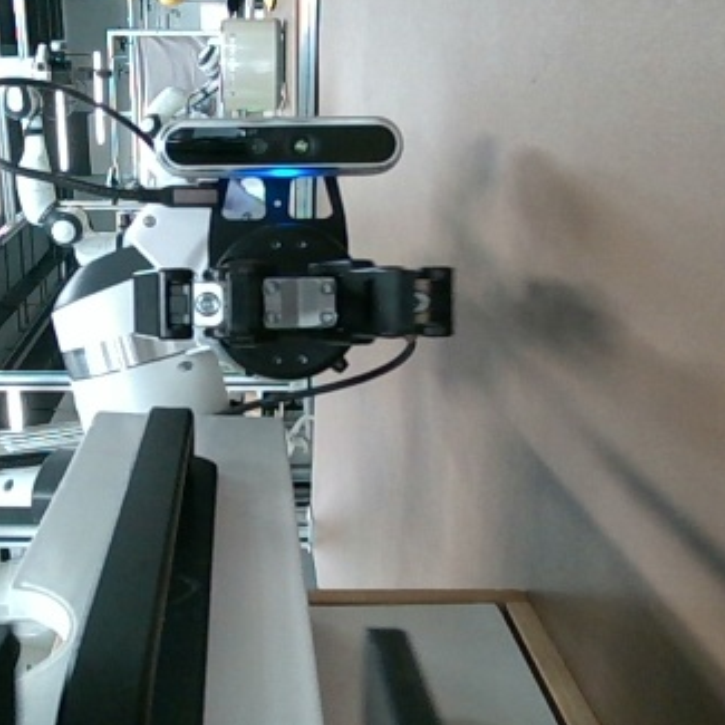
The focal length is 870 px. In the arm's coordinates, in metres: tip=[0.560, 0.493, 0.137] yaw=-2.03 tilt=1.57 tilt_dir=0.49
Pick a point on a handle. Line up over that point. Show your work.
Handle: at (134, 641)
Spot straight below the gripper: (194, 665)
Offset right in the picture ≈ -0.006 m
Offset up in the picture ≈ 0.006 m
Picture right, in the arm's axes = (cos(yaw), sin(yaw)) = (cos(-2.03), sin(-2.03)) = (-0.443, -0.896)
Picture up, in the arm's axes = (-sin(yaw), cos(yaw)) = (0.896, -0.443)
Move = offset right × picture right + offset up × picture up = -0.006 × (-0.443, -0.896) + 0.006 × (0.896, -0.443) = (0.008, 0.003) m
Target = tip + move = (0.560, 0.493) + (0.008, 0.003) = (0.568, 0.496) m
Length of the move = √(0.008² + 0.003²) = 0.009 m
Already lined up (within 0.02 m)? 0.009 < 0.02, so yes
